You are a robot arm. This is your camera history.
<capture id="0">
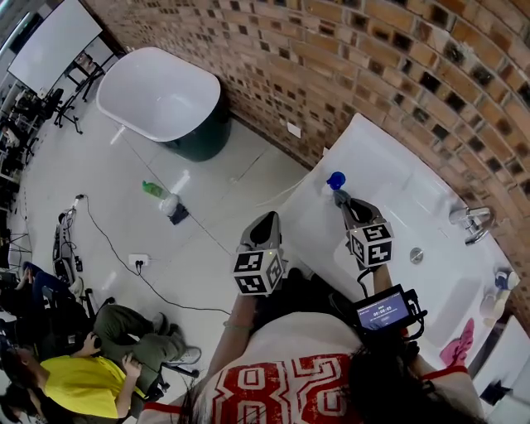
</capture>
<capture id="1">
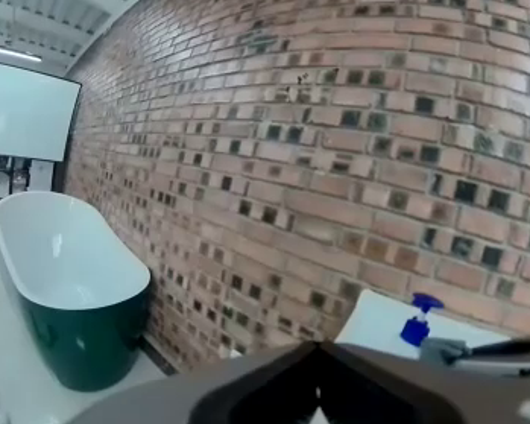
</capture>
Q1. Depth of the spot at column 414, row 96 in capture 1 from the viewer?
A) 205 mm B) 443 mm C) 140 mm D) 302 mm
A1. B

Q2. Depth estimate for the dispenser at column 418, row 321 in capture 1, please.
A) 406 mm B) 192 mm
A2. B

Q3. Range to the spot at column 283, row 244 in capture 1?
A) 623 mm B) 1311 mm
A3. A

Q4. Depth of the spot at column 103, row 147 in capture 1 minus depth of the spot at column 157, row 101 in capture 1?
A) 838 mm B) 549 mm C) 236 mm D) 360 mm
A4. D

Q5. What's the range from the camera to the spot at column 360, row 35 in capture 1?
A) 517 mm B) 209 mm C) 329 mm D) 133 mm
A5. A

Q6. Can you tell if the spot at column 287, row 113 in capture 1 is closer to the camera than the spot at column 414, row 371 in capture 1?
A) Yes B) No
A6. B

